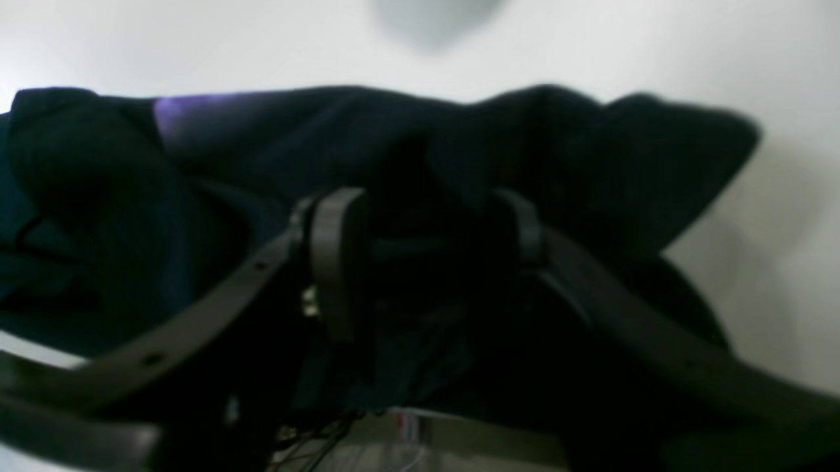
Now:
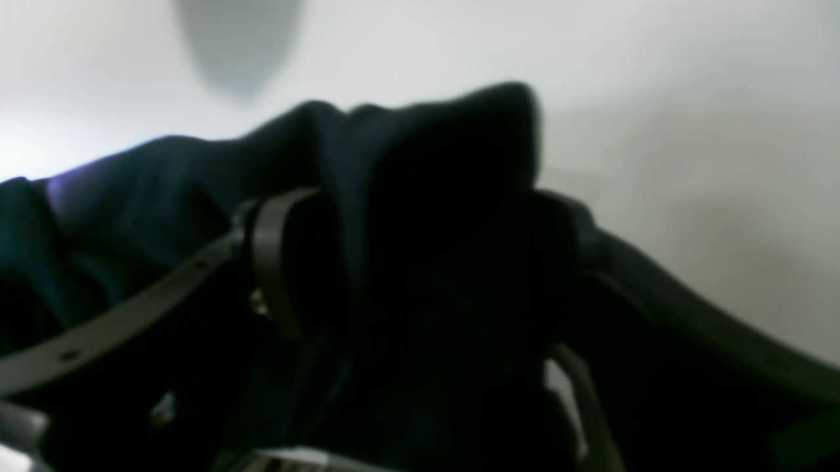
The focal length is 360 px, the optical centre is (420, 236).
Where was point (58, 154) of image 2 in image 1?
[156, 75]
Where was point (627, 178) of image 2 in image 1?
[808, 166]
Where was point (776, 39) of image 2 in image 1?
out of view
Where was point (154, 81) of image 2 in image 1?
[319, 17]
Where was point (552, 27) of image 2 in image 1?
[760, 37]
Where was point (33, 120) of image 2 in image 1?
[127, 34]
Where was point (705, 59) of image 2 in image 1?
out of view
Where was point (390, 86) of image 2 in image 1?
[600, 61]
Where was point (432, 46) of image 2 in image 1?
[648, 34]
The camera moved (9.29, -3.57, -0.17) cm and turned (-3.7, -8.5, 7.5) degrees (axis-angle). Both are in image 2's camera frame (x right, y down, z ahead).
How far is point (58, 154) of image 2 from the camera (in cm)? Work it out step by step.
Match in image 1: (156, 75)
Lens distortion: small
Corrected for the turn = (156, 75) rotated by (3.7, 8.5, -7.5) degrees = (207, 94)
Parallax in x = 207 - 58 = 149 px
Pixels from centre = 207 - 420 = -213 px
Depth = (focal length * move right - pixels from centre * move ahead) / parallax = (360 * 9.29 - (-213) * (-0.17)) / 149 = (3344.4 - 36.21) / 149 = 3308.19 / 149 = 22.2 cm
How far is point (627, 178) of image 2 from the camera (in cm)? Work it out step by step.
Match in image 1: (808, 166)
Lens distortion: small
Corrected for the turn = (808, 166) rotated by (3.7, 8.5, -7.5) degrees = (940, 58)
Parallax in x = 940 - 627 = 313 px
Pixels from centre = 940 - 420 = 520 px
Depth = (focal length * move right - pixels from centre * move ahead) / parallax = (360 * 9.29 - 520 * (-0.17)) / 313 = (3344.4 - (-88.4)) / 313 = 3432.8 / 313 = 11.0 cm
